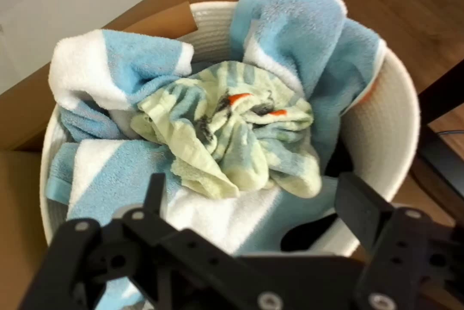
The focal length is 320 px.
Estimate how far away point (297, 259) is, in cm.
9.5
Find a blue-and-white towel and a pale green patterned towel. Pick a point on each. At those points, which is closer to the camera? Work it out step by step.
Blue-and-white towel: at (296, 38), depth ≈ 36.4 cm
Pale green patterned towel: at (227, 116), depth ≈ 32.8 cm
Compare the depths: 32.8 < 36.4
Closer: pale green patterned towel
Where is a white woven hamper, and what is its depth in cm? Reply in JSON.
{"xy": [380, 124], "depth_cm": 37.1}
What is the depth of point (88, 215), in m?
0.31
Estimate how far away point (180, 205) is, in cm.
32.3
